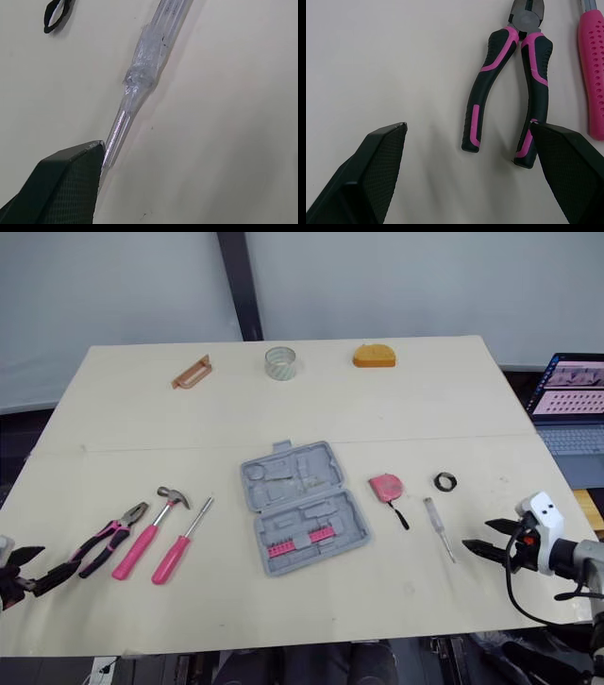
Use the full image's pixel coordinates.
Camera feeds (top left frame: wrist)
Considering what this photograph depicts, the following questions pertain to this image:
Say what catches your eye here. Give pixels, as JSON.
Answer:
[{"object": "clear screwdriver", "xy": [154, 57]}]

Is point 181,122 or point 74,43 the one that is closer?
point 181,122

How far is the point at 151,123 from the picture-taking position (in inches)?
5.75

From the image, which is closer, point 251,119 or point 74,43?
point 251,119

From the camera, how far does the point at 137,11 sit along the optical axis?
0.169m

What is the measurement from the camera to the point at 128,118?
145mm

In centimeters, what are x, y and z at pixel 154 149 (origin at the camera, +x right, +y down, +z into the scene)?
(0.3, 1.8, 14.2)

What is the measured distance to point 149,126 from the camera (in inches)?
5.75

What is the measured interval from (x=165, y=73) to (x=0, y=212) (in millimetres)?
100

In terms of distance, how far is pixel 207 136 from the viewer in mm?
136

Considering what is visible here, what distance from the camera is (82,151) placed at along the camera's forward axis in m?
0.086

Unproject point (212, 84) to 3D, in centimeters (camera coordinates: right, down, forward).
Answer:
(3.0, -1.3, 14.3)

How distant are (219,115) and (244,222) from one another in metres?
0.048

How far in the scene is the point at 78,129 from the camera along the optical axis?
158mm

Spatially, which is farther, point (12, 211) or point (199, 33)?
point (199, 33)

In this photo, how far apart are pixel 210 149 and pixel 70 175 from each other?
0.250 feet

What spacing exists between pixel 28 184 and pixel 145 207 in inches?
2.99

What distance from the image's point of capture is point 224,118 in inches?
5.37
